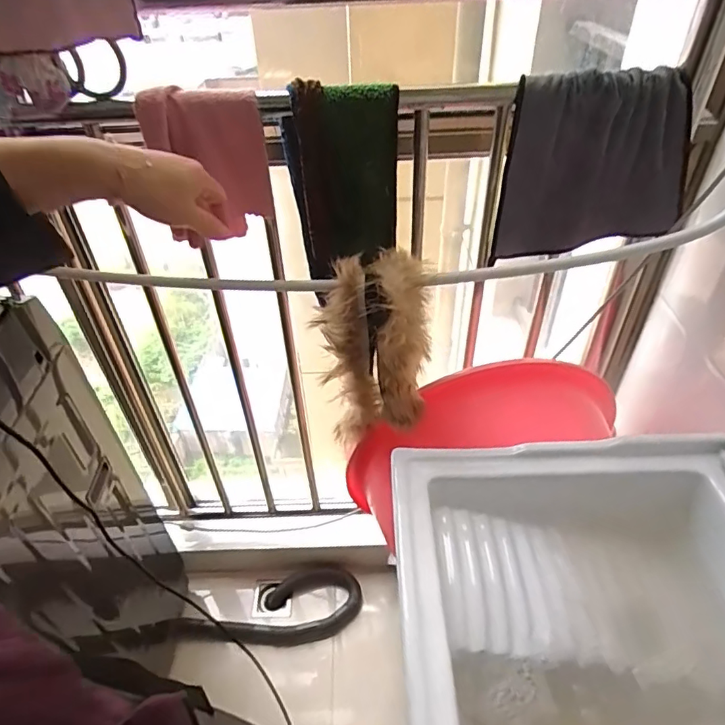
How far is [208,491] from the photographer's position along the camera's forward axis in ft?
5.428

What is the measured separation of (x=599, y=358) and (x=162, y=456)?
44.03 inches

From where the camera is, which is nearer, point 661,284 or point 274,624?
point 661,284

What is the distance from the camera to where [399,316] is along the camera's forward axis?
73.1 centimetres

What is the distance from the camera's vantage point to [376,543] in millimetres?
1384

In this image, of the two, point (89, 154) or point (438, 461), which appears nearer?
point (89, 154)

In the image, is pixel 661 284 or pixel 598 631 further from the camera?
pixel 661 284

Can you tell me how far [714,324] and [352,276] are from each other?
0.720 m

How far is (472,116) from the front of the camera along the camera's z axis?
29.56 inches

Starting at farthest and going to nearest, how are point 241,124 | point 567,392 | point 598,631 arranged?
1. point 567,392
2. point 241,124
3. point 598,631

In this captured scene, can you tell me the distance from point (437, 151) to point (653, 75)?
0.972 feet

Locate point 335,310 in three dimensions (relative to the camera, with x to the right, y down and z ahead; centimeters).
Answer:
(-3.9, -7.5, 75.3)

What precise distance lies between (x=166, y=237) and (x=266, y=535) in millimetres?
1186

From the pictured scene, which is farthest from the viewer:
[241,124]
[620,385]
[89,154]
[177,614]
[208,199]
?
[177,614]

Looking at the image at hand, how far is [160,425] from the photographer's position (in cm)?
138.5

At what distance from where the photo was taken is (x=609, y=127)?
723 mm

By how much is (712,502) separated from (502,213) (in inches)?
19.92

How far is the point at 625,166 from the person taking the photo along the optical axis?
2.465ft

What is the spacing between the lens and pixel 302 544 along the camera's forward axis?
4.588ft

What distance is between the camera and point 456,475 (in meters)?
0.747

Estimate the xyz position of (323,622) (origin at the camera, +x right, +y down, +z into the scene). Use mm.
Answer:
(-100, 668, 1337)

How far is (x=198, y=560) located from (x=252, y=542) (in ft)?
0.533

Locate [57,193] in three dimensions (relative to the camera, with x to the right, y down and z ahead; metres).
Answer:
(-0.241, -0.133, 0.412)
